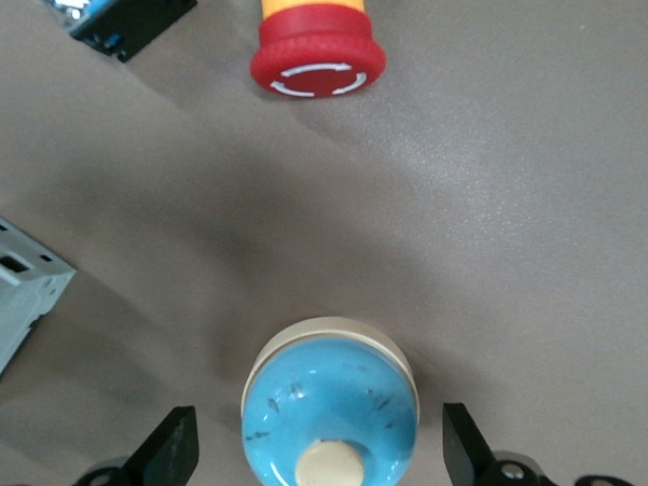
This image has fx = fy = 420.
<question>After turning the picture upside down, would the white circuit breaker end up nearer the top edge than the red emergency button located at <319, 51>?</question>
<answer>yes</answer>
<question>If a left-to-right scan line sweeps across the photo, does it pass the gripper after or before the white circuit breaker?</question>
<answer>after</answer>
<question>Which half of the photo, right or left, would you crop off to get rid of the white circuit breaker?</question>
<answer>left</answer>
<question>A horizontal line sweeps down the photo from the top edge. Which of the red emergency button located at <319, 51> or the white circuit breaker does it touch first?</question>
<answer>the red emergency button</answer>
